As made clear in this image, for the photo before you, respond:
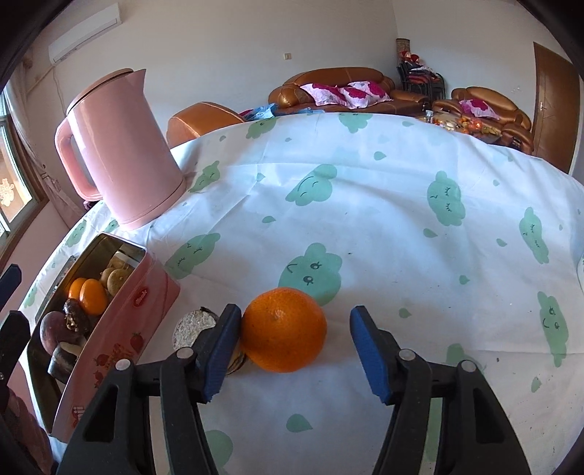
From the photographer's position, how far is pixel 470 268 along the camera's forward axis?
135 mm

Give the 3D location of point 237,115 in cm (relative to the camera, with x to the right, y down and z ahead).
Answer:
(-32.1, -76.0, 105.5)

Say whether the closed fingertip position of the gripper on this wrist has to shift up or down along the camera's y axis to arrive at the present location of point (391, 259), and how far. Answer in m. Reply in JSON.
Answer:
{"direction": "up", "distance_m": 0.031}

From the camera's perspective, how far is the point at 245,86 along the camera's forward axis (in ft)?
6.338

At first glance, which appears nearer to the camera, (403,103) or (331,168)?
(331,168)

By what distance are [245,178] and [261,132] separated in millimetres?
73

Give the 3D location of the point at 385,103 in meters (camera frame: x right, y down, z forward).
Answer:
(1.068, -1.737, 2.045)

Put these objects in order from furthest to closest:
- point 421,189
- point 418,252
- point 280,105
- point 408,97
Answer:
1. point 408,97
2. point 280,105
3. point 421,189
4. point 418,252

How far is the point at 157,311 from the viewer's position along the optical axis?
5.99 inches

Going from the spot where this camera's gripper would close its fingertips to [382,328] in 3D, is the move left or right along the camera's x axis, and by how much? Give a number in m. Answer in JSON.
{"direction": "right", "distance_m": 0.052}

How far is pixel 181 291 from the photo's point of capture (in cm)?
17.4

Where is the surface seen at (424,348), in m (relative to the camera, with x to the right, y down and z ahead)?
(0.077, 0.057, 0.108)

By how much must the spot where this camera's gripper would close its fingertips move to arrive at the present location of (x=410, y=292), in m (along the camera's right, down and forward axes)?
(0.077, -0.009, 0.006)

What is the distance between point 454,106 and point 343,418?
3390 mm

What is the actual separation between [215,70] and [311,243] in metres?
2.522

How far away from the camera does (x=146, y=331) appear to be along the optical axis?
0.463 ft

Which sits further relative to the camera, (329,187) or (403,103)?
(403,103)

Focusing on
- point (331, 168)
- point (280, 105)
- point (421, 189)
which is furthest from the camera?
point (280, 105)

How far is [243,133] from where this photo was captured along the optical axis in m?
0.294

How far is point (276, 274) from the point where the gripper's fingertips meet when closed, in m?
0.046

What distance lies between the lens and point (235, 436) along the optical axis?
9.2cm

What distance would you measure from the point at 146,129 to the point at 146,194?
0.308 ft

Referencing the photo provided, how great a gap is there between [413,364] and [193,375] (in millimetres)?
78

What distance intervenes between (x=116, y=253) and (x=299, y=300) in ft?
0.849

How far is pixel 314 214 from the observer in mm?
210

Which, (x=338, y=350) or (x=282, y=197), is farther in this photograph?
(x=282, y=197)

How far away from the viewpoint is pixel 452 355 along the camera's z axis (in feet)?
0.326
